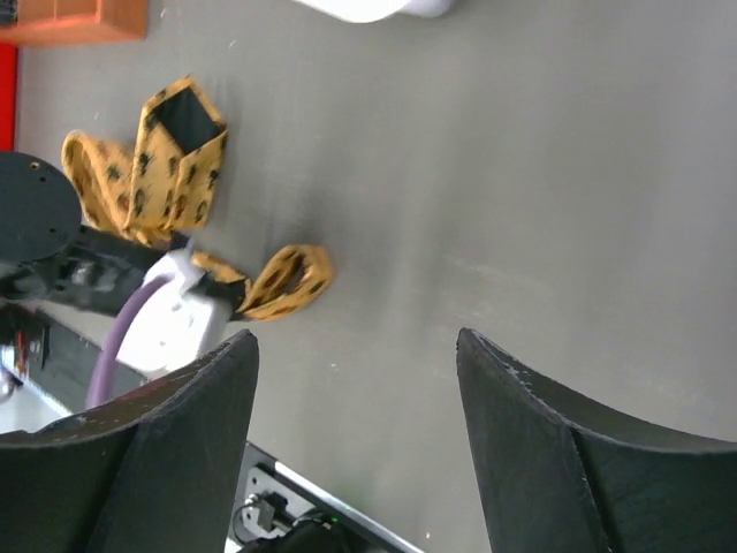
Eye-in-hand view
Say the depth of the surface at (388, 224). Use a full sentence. The z-distance from the camera to the surface at (388, 224) is 35.3cm.
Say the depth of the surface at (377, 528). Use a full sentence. The z-distance from the camera to the surface at (377, 528) is 38.0cm.
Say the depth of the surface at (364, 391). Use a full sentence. The z-distance from the camera to the surface at (364, 391) is 37.6cm.
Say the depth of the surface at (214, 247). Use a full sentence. The z-distance from the camera to the surface at (214, 247) is 45.4cm.
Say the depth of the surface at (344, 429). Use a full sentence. The z-distance from the camera to the surface at (344, 429) is 38.9cm.
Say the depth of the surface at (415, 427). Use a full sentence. The z-distance from the camera to the surface at (415, 427) is 35.4cm.
